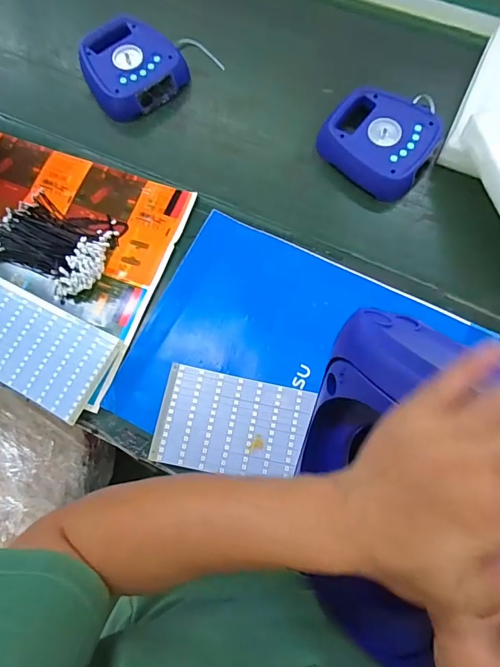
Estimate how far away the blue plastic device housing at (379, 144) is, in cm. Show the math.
Endpoints: (428, 95), (357, 187)
Actual span ≈ 18.9 cm
Span in pixels = sqrt((428 - 357)^2 + (187 - 95)^2) = 116 px
Focal length ≈ 410 px
Distance = focal length * actual span / span in pixels = 410 * 18.9 / 116 = 66.8 cm
